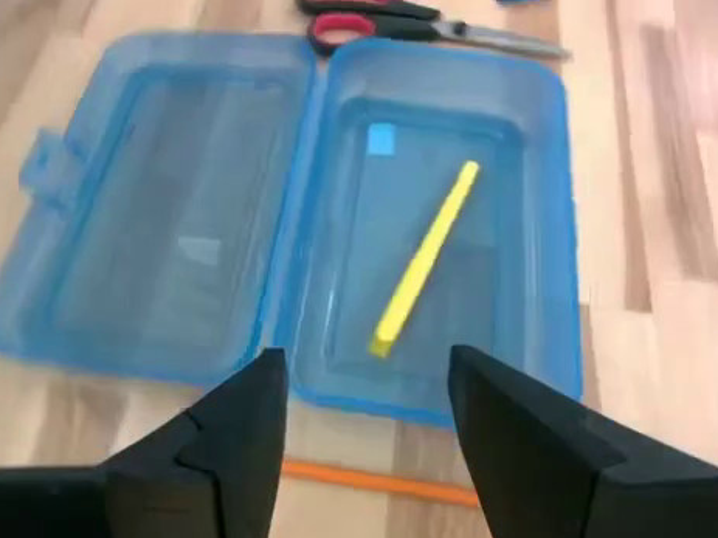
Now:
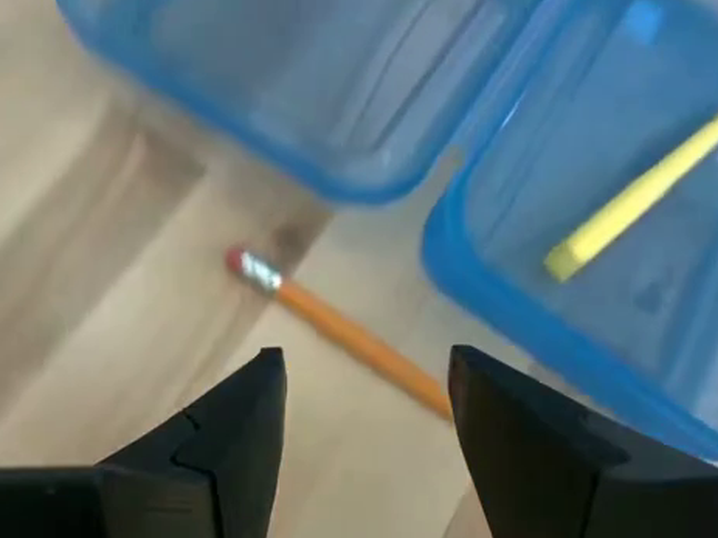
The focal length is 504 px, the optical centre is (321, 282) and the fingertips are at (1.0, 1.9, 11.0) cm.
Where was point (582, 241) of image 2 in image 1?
[384, 326]
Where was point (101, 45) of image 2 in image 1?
[27, 354]
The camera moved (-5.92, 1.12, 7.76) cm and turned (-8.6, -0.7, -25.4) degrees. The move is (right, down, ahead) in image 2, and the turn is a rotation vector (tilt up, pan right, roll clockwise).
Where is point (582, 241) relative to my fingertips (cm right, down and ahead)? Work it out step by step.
Match in image 1: (384, 326)
Lens distortion: small
With the camera's turn undone = (384, 326) rotated by (8.6, 0.7, 25.4) degrees = (381, 277)
Shift in x = 381 - 582 = -201 px
Pixels from centre = 381 - 321 = 60 px
Depth = (focal length * move right - pixels from centre * move ahead) / shift = (504 * (-5.92) - 60 * 7.76) / (-201) = (-2983.68 - 465.6) / (-201) = -3449.28 / (-201) = 17.2 cm
Right of the camera = (x - centre x) * depth / focal length = (582 - 321) * 17.2 / 504 = 8.9 cm
Down from the camera = (y - centre y) * depth / focal length = (241 - 282) * 17.2 / 504 = -1.4 cm
From the fingertips = (right, down, depth) - fingertips = (8.9, -1.4, 17.2) - (1.0, 1.9, 11.0) = (7.9, -3.3, 6.2) cm
Would closing now pinch that exact spot? no
